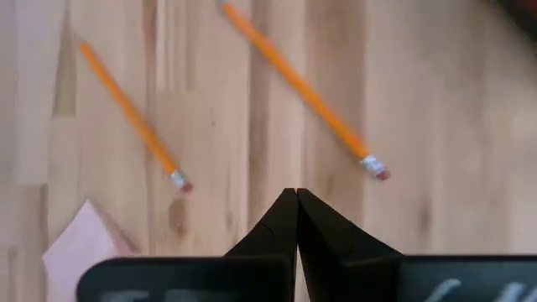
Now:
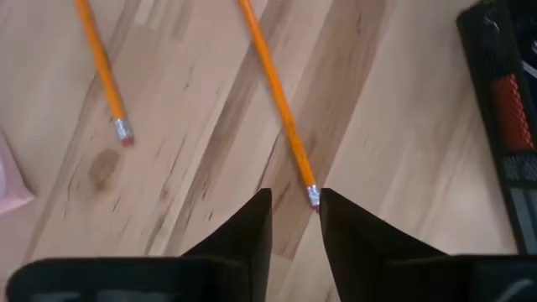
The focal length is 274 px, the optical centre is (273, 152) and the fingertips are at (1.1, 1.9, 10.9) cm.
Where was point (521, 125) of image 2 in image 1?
out of view
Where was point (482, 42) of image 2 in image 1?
out of view
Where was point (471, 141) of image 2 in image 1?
[511, 57]
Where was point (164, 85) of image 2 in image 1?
[197, 130]
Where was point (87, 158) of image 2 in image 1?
[164, 212]
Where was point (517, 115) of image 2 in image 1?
out of view
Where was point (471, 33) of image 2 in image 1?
out of view
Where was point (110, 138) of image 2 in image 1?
[173, 190]
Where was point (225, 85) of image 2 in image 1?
[243, 108]
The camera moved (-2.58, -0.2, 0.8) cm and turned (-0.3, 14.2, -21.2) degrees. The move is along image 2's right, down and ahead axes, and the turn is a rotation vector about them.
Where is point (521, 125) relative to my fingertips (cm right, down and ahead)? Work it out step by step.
In image 1: out of view, so can't triangulate
Estimated depth ~ 17.4 cm
Right of the camera ~ 16.0 cm
Down from the camera ~ -1.8 cm
From the fingertips = (right, down, depth) - fingertips = (16.0, -1.8, 17.4) - (1.1, 1.9, 10.9) = (14.9, -3.7, 6.5) cm
Between the fingers? no
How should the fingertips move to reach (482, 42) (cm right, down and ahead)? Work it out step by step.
In image 1: out of view, so can't triangulate
Estimated depth ~ 18.2 cm
Right of the camera ~ 14.1 cm
Down from the camera ~ -7.4 cm
From the fingertips = (right, down, depth) - fingertips = (14.1, -7.4, 18.2) - (1.1, 1.9, 10.9) = (13.0, -9.3, 7.3) cm
Between the fingers? no
